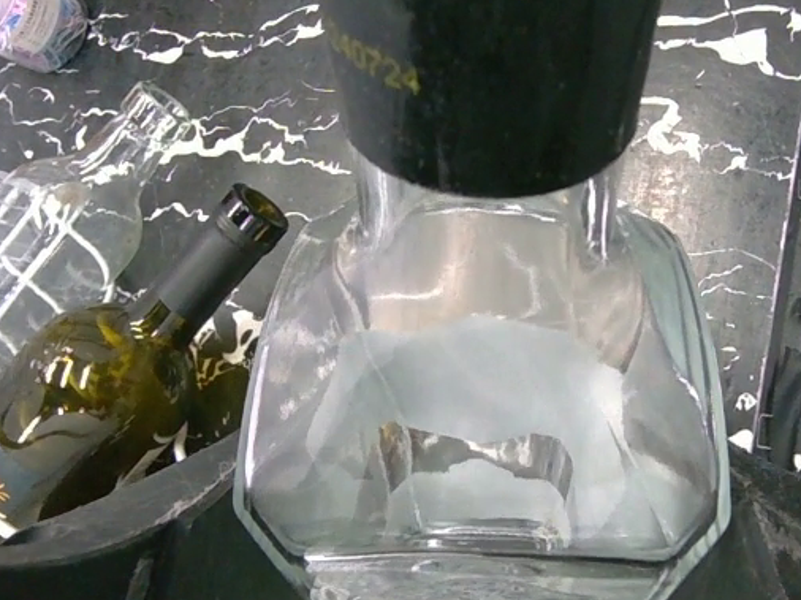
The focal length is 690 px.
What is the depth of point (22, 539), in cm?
7.5
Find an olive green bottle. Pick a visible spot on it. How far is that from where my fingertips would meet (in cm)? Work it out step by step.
Where the fingertips would meet: pixel (484, 404), depth: about 14.9 cm
Olive green bottle: pixel (91, 399), depth: about 28.9 cm
Ahead = object depth - fingertip depth = 28.9 - 14.9 = 14.0 cm
Right of the fingertips: about -17.0 cm
Down from the fingertips: about 1.5 cm
Straight-line distance = sqrt(ahead^2 + right^2 + down^2) = sqrt(14.0^2 + (-17.0)^2 + 1.5^2) = 22.1 cm
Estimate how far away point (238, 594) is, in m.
0.10
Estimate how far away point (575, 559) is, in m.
0.09
